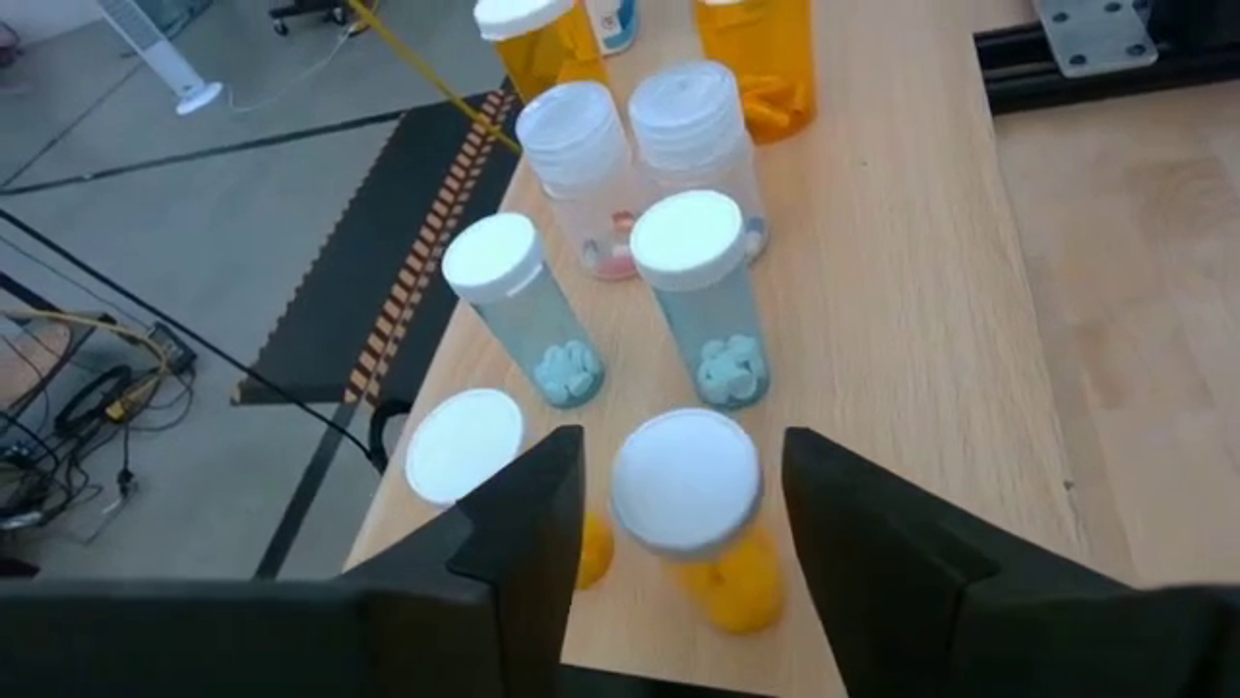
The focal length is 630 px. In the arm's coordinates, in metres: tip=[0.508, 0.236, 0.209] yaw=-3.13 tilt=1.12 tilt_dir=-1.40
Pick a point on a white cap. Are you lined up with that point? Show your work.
White cap: at (467, 439)
Spot straight below the gripper: (683, 464)
Error right in the image ≈ -0.042 m
Error up in the image ≈ 0.012 m
Image right, in the arm's axes = (cos(yaw), sin(yaw)) = (cos(-3.13), sin(-3.13)) = (-1.000, -0.012)
Image up, in the arm's axes = (-sin(yaw), cos(yaw)) = (0.012, -1.000)
Move = error right * image right + error up * image up = -0.042 * (-1.000, -0.012) + 0.012 * (0.012, -1.000) = (0.042, -0.011) m
Goal = tip + move = (0.508, 0.236) + (0.042, -0.011) = (0.550, 0.225) m
Length of the move = sqrt(0.042^2 + (-0.011)^2) = 0.043 m
Lined up (within 0.02 m)? 0.043 >= 0.02, so no
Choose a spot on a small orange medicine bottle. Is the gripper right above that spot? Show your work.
Small orange medicine bottle: at (756, 31)
Spot straight below the gripper: (683, 464)
Error right in the image ≈ 0.038 m
Error up in the image ≈ 0.168 m
Image right, in the arm's axes = (cos(yaw), sin(yaw)) = (cos(-3.13), sin(-3.13)) = (-1.000, -0.012)
Image up, in the arm's axes = (-sin(yaw), cos(yaw)) = (0.012, -1.000)
Move = error right * image right + error up * image up = 0.038 * (-1.000, -0.012) + 0.168 * (0.012, -1.000) = (-0.036, -0.168) m
Goal = tip + move = (0.508, 0.236) + (-0.036, -0.168) = (0.472, 0.068) m
Length of the move = sqrt((-0.036)^2 + (-0.168)^2) = 0.172 m
Lined up (within 0.02 m)? 0.172 >= 0.02, so no
